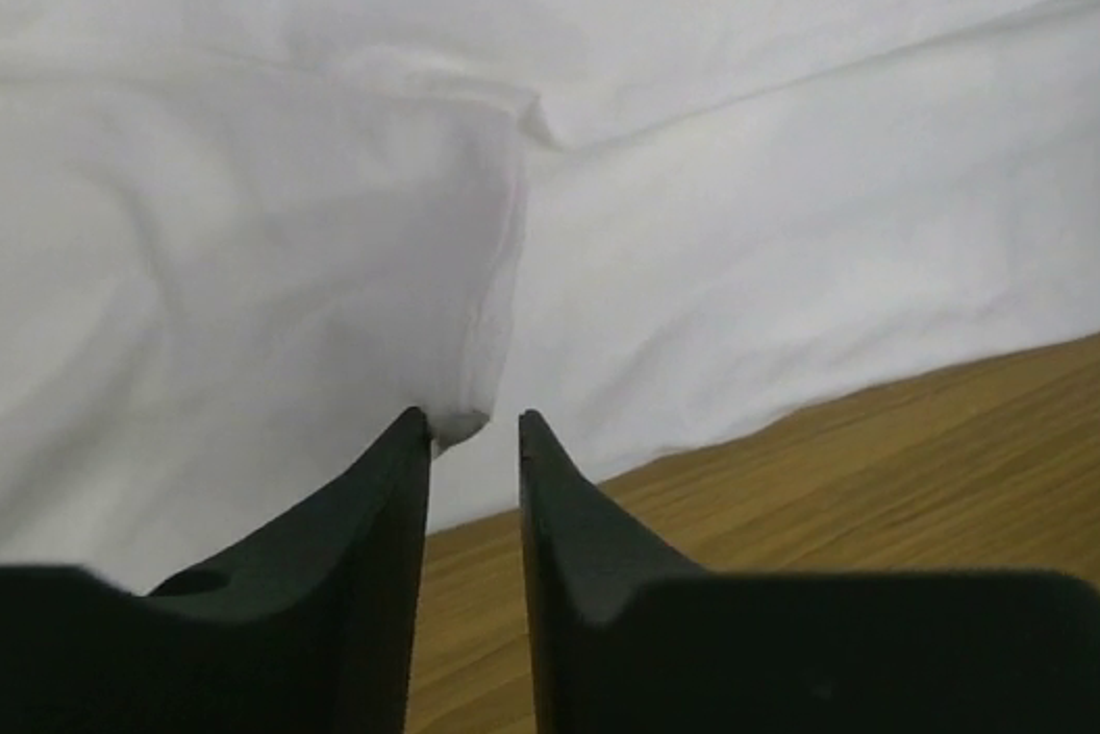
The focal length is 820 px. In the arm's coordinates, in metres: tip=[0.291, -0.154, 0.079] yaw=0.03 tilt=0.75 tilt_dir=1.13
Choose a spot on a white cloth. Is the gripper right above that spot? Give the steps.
White cloth: pixel (198, 88)
Going straight down, the gripper lands at: (400, 365)
Gap right in the image ≈ -0.039 m
Gap up in the image ≈ 0.061 m
Image right, in the arm's axes = (cos(yaw), sin(yaw)) = (cos(0.03), sin(0.03)) = (1.000, 0.030)
Image up, in the arm's axes = (-sin(yaw), cos(yaw)) = (-0.030, 1.000)
Move = gap right × image right + gap up × image up = -0.039 × (1.000, 0.030) + 0.061 × (-0.030, 1.000) = (-0.041, 0.060) m
New position = tip + move = (0.291, -0.154) + (-0.041, 0.060) = (0.250, -0.094) m
Distance to move = √((-0.041)² + 0.060²) = 0.073 m
Lined up (within 0.02 m)? 0.073 ≥ 0.02, so no
